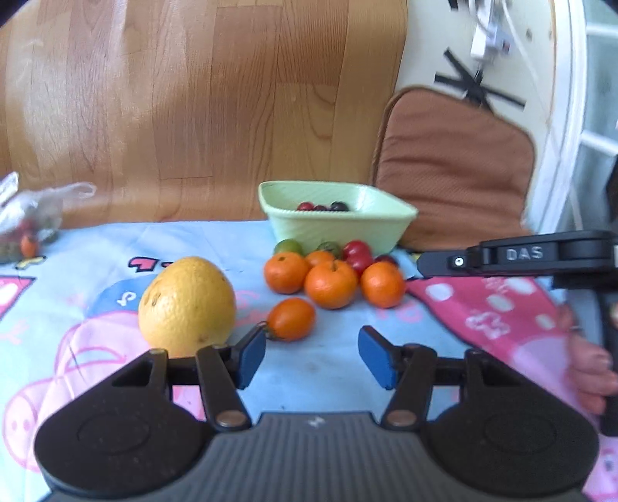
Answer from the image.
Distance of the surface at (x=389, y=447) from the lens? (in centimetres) 4.7 cm
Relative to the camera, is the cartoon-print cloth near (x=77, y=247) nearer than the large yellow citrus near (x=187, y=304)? nope
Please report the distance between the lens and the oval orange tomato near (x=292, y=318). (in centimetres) 18.5 cm
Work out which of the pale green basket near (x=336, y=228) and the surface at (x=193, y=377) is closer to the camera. the surface at (x=193, y=377)
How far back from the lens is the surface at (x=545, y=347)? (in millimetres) 191 mm
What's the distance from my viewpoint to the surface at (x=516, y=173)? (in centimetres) 45.8 cm
